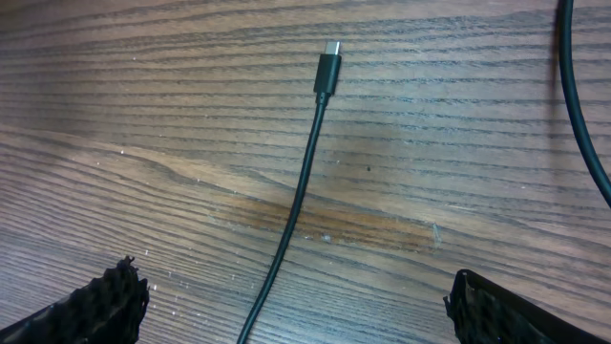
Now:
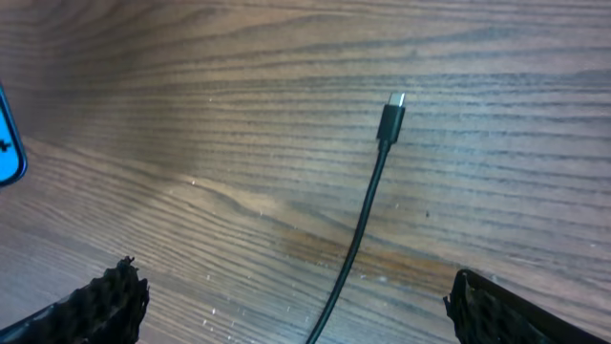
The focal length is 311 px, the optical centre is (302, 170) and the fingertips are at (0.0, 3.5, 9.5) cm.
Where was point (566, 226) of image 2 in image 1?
[500, 170]
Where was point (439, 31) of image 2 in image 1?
out of view
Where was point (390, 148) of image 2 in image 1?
[328, 100]
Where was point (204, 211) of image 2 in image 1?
[137, 182]
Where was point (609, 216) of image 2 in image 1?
[537, 157]
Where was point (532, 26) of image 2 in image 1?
out of view
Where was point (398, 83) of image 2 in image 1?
[335, 32]
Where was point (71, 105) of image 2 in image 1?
out of view
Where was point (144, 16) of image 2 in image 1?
out of view
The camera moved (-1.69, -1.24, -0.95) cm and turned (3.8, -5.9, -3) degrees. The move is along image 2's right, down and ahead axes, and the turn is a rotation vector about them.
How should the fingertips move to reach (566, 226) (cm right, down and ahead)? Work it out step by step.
In image 1: (500, 170)
Lens distortion: small, but the shift is too small to rely on once the turn is undone
Estimated depth ≈ 15.3 cm
Right of the camera ≈ 13.2 cm
Down from the camera ≈ 2.8 cm
Offset = (right, down, depth) - fingertips = (13.2, 2.8, 15.3) - (0.0, 3.5, 9.5) = (13.2, -0.7, 5.8) cm
Between the fingers? no
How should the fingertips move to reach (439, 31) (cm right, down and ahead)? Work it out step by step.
In image 1: out of view, so can't triangulate
Estimated depth ≈ 17.4 cm
Right of the camera = (x - centre x) * depth / focal length = (439 - 302) * 17.4 / 311 = 7.7 cm
Down from the camera = (y - centre y) * depth / focal length = (31 - 170) * 17.4 / 311 = -7.8 cm
Offset = (right, down, depth) - fingertips = (7.7, -7.8, 17.4) - (0.0, 3.5, 9.5) = (7.7, -11.3, 7.9) cm
Between the fingers? no
